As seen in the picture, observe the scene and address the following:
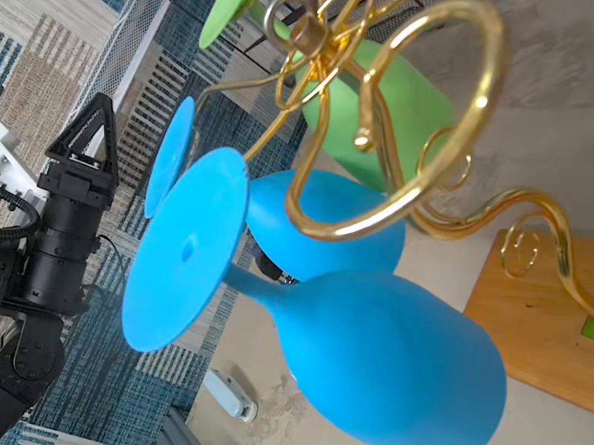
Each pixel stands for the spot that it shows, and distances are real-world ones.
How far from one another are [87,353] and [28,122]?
1.279 feet

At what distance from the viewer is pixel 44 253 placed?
1.205ft

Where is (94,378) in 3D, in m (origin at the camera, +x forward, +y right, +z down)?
(0.711, -0.378, 0.273)

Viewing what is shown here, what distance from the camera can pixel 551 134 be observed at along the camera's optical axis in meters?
0.48

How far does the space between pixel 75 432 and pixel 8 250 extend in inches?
19.53

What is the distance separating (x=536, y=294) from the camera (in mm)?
392

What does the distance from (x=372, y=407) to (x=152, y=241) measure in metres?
0.11

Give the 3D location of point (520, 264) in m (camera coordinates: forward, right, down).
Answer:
(0.417, 0.198, 0.038)

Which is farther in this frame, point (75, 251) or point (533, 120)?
point (533, 120)

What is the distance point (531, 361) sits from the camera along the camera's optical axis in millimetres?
368

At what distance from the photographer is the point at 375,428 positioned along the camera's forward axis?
0.583 feet

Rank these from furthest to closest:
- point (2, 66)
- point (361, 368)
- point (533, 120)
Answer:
point (2, 66)
point (533, 120)
point (361, 368)

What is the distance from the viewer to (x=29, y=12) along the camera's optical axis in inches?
25.18

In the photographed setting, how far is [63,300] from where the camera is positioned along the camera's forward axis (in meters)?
0.38

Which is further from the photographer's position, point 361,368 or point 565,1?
point 565,1

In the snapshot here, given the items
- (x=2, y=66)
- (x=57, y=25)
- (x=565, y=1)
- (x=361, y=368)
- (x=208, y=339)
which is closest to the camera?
(x=361, y=368)

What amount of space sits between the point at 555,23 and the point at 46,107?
2.339 ft

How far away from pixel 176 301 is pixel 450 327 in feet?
0.42

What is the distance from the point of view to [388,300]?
0.19m

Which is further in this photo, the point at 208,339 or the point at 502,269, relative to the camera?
the point at 208,339

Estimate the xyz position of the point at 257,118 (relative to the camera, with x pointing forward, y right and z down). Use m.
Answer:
(0.894, -0.091, -0.201)

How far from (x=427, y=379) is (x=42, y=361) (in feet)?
1.18

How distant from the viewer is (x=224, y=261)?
120 millimetres
